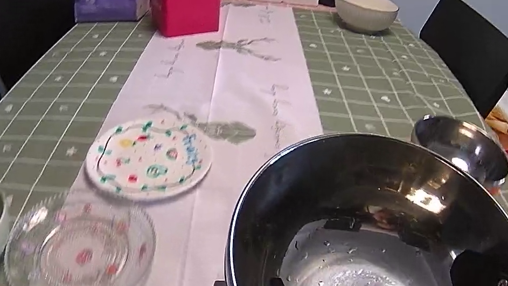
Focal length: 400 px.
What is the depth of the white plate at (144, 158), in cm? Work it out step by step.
Actual span ≈ 14.7 cm
Opposite edges: (85, 166), (211, 152)
Span in the image = √((211 − 85)² + (166 − 152)²) = 127 px
Distance = focal length × actual span ÷ span in the image = 400 × 14.7 ÷ 127 = 46.3 cm
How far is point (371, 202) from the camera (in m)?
0.20
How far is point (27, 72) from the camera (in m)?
0.61
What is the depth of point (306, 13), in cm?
90.6
